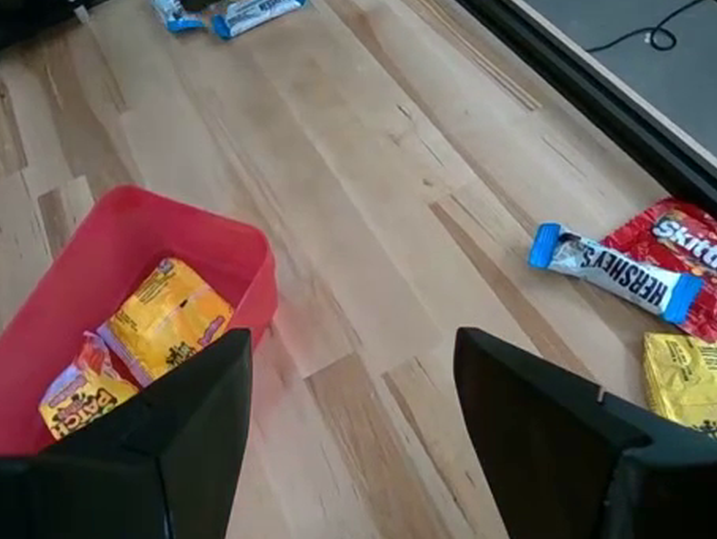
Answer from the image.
- Where would the yellow candy packet at (174, 315) land, bottom or top, once the image is given a quarter-turn counterclockwise?
- bottom
- For someone standing across from the camera and looking straight back at it, is the red packet at (673, 237) to the right or left of the yellow candy packet at (174, 315)?
- left
- To protect a centred gripper from the red packet at (673, 237), on which side should a bumper pad go, left or right?
- right
- If this photo were placed immediately to the left of another photo, would the red bin at (139, 228) be closer to the join than to this photo's outer edge?
- no
